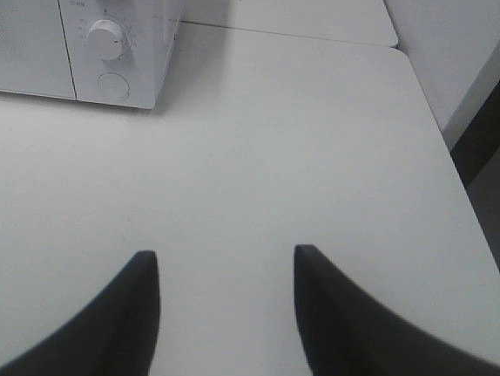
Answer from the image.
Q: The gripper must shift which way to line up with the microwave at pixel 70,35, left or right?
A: Left.
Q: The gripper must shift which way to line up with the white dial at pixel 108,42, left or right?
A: Left.
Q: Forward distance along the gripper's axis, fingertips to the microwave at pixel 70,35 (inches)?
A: 14.5 inches.
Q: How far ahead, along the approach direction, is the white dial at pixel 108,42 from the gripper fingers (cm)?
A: 34.9 centimetres.
